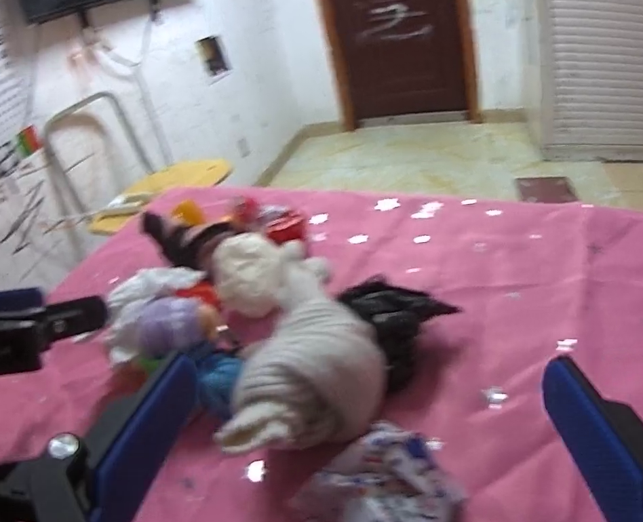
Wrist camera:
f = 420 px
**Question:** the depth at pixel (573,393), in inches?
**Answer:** Around 3.4in.

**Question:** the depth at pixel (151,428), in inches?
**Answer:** Around 3.4in.

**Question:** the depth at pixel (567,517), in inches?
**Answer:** Around 5.0in.

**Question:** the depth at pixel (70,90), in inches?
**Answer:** Around 40.3in.

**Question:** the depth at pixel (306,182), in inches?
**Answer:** Around 86.1in.

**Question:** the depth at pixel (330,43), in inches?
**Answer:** Around 90.6in.

